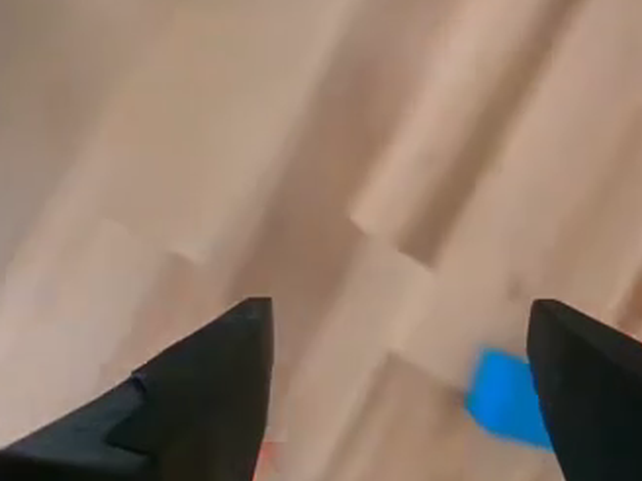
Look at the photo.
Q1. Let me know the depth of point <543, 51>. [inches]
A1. 10.9 in from the camera.

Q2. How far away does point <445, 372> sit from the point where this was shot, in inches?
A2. I'd say 11.1 in.

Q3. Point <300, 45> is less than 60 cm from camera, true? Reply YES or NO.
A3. YES

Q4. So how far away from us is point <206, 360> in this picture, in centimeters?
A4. Point <206, 360> sits about 8.1 cm away.

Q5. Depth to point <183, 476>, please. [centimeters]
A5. That's 6.7 cm.

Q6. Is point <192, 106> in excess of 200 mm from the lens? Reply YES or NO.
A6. YES

